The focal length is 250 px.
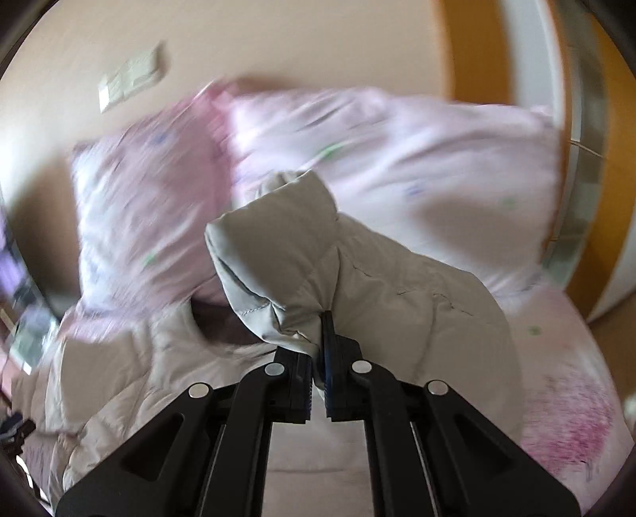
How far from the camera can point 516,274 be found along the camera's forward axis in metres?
0.289

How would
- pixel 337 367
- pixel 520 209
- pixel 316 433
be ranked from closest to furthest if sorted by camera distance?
pixel 337 367, pixel 316 433, pixel 520 209

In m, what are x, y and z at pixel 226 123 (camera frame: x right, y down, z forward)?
(-0.136, -0.201, 0.307)

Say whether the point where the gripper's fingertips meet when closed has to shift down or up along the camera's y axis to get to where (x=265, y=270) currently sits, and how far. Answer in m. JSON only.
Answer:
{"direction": "up", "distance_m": 0.032}

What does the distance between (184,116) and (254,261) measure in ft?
1.166

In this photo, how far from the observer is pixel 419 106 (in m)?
0.216

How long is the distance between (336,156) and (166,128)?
27.9cm

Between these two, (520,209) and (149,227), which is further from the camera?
(149,227)

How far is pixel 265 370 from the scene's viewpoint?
2.97 inches

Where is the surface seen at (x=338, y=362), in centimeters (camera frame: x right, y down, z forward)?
(0.8, 3.7, 8.2)

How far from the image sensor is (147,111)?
0.322 m

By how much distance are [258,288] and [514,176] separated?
0.321m

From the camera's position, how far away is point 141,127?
28.7 cm

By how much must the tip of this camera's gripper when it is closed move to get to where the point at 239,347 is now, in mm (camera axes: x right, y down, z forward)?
(-109, 87, 184)

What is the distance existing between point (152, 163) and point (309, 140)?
260 mm

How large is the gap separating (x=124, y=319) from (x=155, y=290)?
0.485 feet

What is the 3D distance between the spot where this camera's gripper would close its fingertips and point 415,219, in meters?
0.194

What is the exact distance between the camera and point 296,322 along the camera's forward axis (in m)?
0.104

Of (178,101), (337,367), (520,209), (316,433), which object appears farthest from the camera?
(178,101)

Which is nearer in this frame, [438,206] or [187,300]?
[438,206]

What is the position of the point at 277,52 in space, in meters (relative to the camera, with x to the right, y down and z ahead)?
(-0.065, -0.331, 0.286)

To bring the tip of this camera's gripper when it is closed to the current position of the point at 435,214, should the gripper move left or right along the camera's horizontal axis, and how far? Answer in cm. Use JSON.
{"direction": "right", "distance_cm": 13.4}

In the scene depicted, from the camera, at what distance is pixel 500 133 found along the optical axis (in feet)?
0.675

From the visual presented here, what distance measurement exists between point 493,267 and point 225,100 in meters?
0.431

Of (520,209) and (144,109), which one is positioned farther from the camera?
(144,109)

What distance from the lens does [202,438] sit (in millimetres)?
48

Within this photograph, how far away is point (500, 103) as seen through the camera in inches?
11.48
